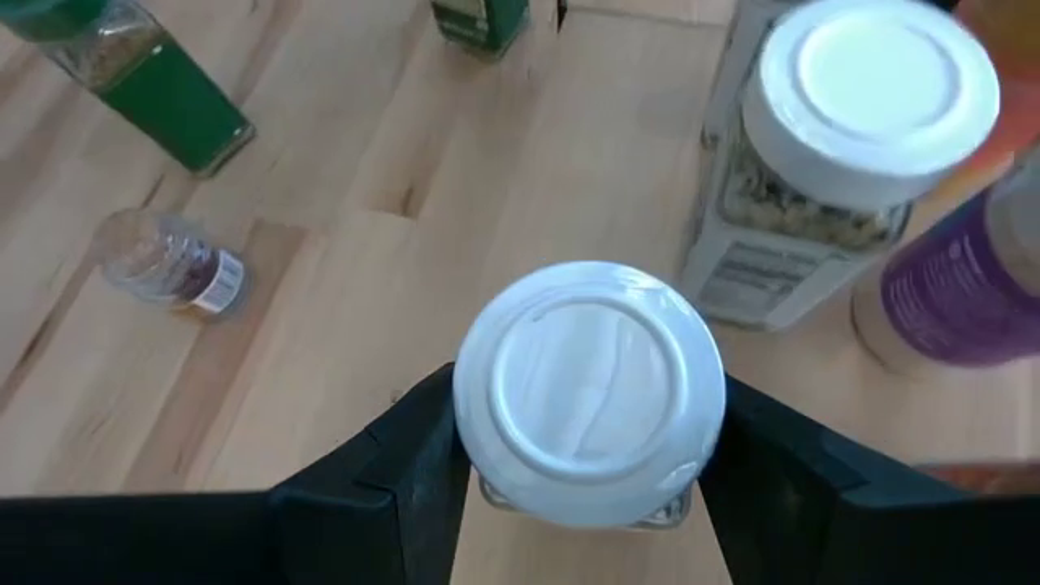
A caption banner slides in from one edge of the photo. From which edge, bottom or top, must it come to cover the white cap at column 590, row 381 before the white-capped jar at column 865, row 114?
bottom
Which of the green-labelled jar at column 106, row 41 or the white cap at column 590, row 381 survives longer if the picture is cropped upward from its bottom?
the green-labelled jar
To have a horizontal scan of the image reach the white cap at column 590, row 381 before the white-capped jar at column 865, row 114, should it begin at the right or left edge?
left
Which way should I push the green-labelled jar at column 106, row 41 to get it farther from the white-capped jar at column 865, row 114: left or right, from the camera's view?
left
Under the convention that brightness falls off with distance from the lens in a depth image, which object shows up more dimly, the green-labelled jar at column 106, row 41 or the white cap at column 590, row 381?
the green-labelled jar
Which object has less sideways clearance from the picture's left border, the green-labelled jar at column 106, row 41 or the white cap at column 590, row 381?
the green-labelled jar
